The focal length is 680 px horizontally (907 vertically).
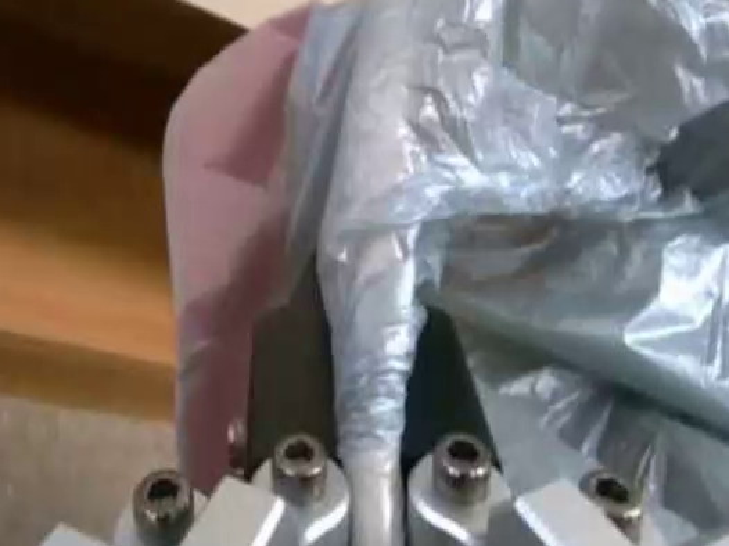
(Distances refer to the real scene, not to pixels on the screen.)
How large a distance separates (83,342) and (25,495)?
0.09 m

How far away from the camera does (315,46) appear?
13.9 centimetres

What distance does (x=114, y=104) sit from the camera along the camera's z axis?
609mm

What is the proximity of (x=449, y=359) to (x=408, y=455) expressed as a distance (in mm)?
17

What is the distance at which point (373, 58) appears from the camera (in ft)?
0.36

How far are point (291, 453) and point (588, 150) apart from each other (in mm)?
70

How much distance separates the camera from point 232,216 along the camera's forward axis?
139 mm

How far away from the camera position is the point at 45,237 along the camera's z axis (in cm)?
47.9

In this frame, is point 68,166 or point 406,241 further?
point 68,166

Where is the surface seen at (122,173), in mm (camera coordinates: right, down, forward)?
(-207, -64, 562)

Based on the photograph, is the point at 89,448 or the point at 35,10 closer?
the point at 89,448

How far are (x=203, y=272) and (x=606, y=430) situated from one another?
89 millimetres

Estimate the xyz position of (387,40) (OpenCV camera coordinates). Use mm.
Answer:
(3, -28, 110)

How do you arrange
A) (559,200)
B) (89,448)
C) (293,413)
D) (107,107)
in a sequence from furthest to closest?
(107,107)
(89,448)
(559,200)
(293,413)

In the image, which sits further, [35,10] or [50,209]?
[35,10]

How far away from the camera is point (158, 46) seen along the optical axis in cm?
66.9

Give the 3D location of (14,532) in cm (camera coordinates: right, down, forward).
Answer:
(-22.9, 12.8, 41.9)

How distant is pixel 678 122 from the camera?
0.13 m

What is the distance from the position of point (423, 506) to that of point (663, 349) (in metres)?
0.07

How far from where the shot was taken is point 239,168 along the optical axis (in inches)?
5.58

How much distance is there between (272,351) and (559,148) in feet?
0.19

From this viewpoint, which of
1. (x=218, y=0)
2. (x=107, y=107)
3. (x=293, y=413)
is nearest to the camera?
(x=293, y=413)

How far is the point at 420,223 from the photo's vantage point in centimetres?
10.8
